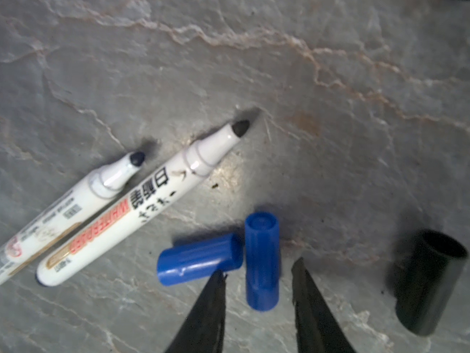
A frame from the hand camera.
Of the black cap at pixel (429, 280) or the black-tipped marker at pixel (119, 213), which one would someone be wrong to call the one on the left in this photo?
the black cap
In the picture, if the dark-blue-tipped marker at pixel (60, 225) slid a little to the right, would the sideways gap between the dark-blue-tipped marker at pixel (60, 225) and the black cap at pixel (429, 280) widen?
no
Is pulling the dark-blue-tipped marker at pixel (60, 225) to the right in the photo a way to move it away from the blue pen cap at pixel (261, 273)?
no
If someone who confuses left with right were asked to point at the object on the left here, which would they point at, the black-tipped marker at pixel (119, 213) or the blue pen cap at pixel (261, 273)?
the blue pen cap
